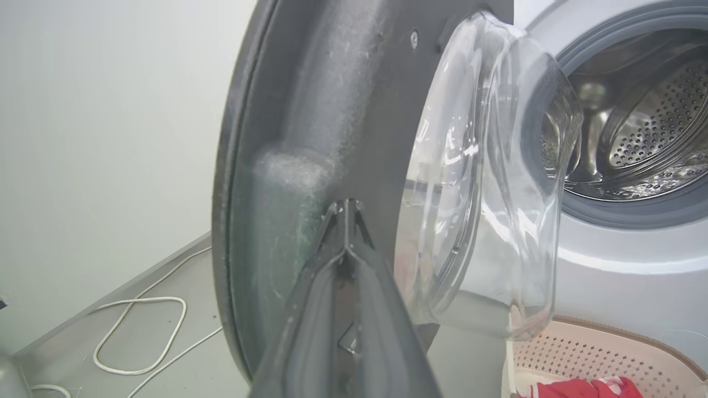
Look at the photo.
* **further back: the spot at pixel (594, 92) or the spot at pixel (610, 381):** the spot at pixel (594, 92)
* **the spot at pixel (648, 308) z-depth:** 0.47 metres
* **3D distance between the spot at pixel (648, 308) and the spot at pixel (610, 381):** 0.15 metres
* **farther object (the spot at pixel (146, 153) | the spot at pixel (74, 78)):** the spot at pixel (146, 153)
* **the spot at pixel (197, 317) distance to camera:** 0.74 metres
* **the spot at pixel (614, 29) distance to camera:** 0.36 metres
